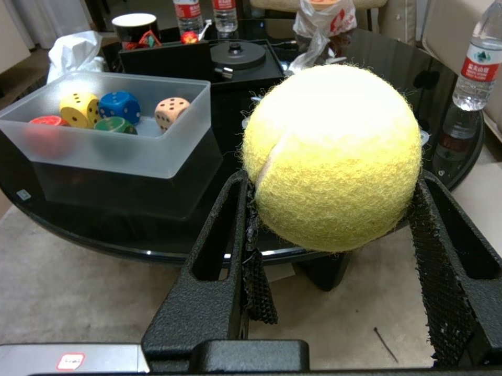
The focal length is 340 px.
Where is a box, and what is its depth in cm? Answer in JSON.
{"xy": [147, 153], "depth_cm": 45.7}
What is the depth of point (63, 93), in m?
0.569
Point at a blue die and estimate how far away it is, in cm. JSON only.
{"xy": [120, 105], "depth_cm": 55.2}
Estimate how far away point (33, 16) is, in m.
1.937
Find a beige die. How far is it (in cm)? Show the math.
Pixel: (170, 107)
Opposite edges: (157, 123), (179, 97)
Span in pixels = √((179 - 157)² + (123 - 97)²) = 34 px
True span ≈ 5.5 cm
Distance from the camera = focal length × true span / span in pixels = 340 × 5.5 / 34 = 55.0 cm
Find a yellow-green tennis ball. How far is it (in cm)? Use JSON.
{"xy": [331, 145], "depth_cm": 9.0}
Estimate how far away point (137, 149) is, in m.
0.455
